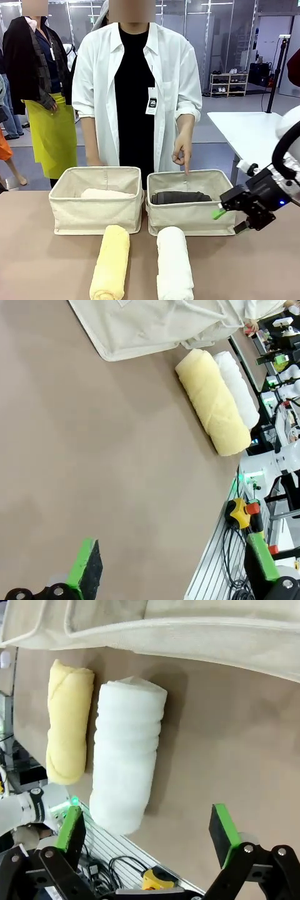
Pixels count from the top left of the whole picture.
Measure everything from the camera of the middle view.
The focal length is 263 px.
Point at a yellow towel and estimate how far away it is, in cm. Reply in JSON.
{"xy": [213, 401], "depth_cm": 49.0}
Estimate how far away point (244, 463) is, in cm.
107.0
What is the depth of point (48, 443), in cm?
23.6
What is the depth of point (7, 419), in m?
0.205
